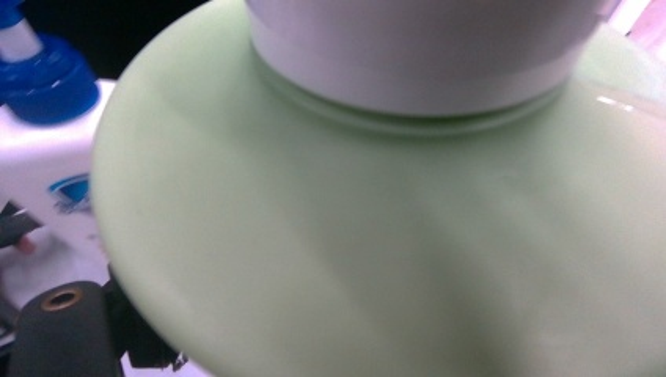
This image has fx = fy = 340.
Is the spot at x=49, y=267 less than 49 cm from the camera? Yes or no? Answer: yes
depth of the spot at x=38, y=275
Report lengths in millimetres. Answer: 307 mm
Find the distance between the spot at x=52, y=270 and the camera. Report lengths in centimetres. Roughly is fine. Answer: 31 cm
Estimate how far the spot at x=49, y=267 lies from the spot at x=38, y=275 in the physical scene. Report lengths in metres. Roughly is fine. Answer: 0.01 m
